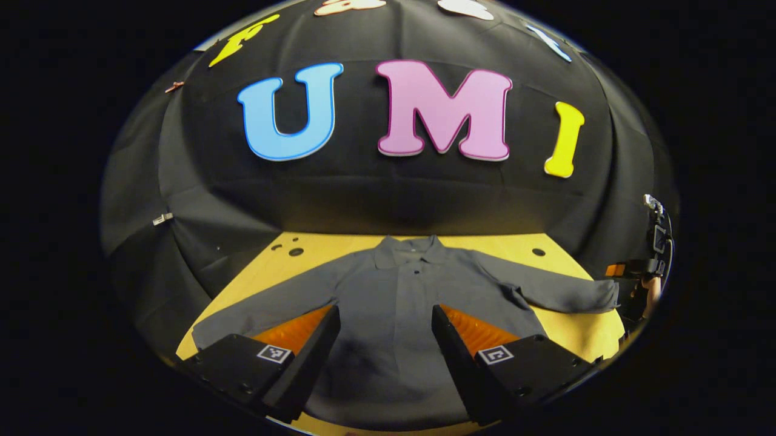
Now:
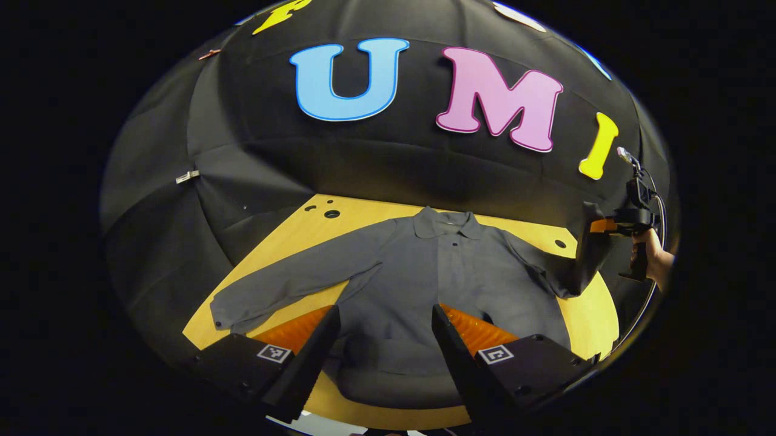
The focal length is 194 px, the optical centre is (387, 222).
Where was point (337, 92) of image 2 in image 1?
[281, 129]
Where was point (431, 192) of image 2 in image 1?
[391, 221]
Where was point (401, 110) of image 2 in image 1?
[343, 140]
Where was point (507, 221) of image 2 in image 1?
[477, 238]
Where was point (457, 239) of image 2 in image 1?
[419, 266]
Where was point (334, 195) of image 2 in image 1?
[299, 233]
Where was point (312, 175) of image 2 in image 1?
[275, 215]
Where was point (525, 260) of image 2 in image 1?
[497, 278]
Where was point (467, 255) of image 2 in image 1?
[429, 282]
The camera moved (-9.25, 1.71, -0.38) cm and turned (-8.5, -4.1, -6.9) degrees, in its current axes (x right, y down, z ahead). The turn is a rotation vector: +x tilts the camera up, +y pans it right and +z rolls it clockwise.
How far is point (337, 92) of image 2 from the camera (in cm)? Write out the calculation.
In image 1: (281, 129)
Lens distortion: too large to triangulate
Depth by eye: about 41.1 cm
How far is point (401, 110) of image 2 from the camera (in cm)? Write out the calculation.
In image 1: (343, 140)
Lens distortion: too large to triangulate
Depth by eye: about 44.3 cm
